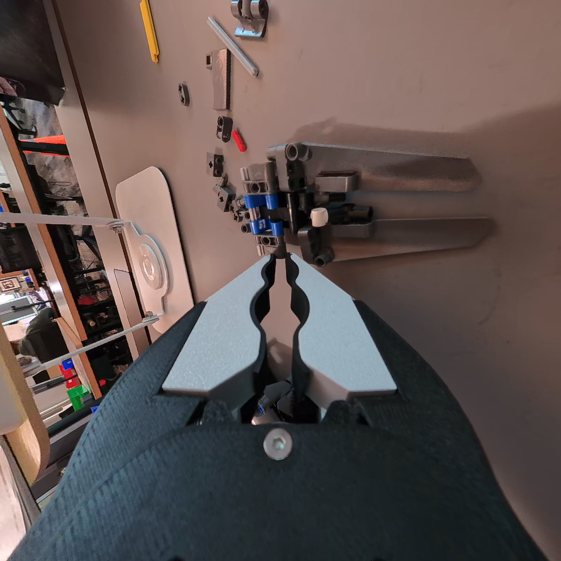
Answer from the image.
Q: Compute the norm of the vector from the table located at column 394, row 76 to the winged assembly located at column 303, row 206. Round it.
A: approx. 0.07 metres
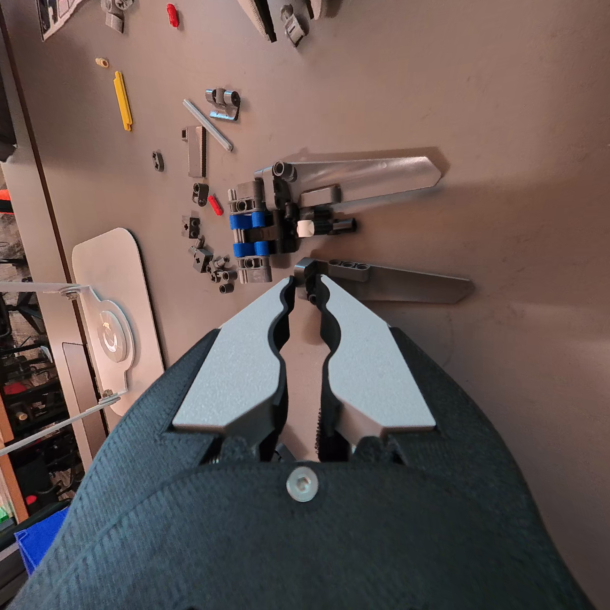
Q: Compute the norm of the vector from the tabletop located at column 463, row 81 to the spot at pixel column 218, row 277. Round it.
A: approx. 0.17 metres
